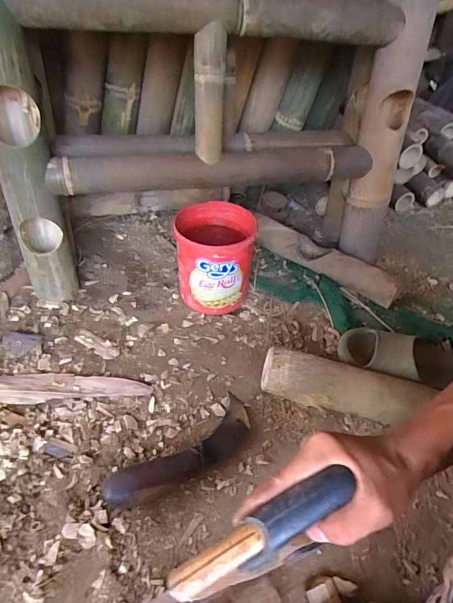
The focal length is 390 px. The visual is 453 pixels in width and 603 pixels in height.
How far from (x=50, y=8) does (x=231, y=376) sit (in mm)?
546

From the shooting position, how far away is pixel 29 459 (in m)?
0.497

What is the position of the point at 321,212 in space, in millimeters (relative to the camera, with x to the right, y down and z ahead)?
(245, -229, 997)

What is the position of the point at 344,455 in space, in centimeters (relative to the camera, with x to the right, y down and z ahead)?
(8.7, 11.3, 28.5)

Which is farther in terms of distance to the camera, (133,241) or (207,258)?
(133,241)

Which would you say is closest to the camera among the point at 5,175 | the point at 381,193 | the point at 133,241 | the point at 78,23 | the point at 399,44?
the point at 78,23

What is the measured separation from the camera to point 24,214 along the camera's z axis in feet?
1.909

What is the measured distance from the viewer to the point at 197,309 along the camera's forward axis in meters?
0.706

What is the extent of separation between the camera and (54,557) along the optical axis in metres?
0.433

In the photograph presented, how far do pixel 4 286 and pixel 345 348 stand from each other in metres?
0.603

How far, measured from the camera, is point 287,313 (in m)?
0.734

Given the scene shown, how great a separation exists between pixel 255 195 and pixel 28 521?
80.7cm

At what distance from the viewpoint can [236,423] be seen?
55.3cm

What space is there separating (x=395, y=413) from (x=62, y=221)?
1.905 ft

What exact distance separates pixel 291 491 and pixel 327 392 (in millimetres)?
287

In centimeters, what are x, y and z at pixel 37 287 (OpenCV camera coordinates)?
(-32.9, -2.4, 67.6)

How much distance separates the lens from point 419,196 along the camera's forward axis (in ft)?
3.652

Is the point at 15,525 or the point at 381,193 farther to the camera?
the point at 381,193

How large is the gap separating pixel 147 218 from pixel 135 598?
0.703 m

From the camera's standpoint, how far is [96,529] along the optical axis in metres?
0.453

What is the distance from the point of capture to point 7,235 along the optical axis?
0.695m

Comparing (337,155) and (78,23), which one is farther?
(337,155)

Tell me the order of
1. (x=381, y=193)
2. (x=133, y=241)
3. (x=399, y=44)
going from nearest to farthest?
(x=399, y=44), (x=381, y=193), (x=133, y=241)
